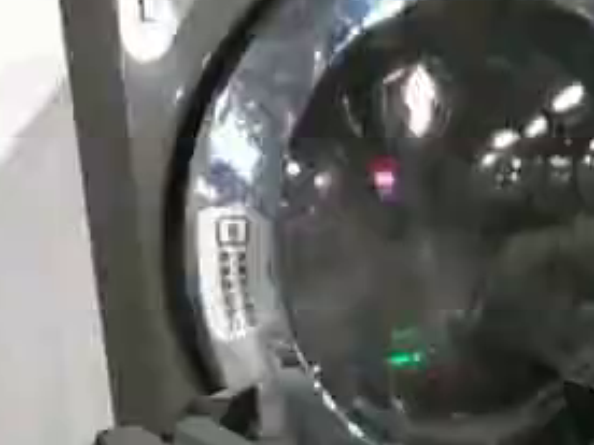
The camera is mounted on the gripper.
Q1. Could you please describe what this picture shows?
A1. The picture is a blurry close-up of the front of a grey appliance, resembling a front-loading washing machine, with lights reflected in its dark round door.

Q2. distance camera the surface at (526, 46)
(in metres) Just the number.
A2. 0.645

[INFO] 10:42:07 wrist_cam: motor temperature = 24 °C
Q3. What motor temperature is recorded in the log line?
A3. 24 °C

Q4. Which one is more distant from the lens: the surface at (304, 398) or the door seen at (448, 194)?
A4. door seen at (448, 194)

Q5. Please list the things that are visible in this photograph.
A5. A dark round glass door with a shiny silver rim, a pale label with dark markings, a grey panel, and part of a gripper are visible.

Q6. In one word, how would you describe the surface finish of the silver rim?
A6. Shiny

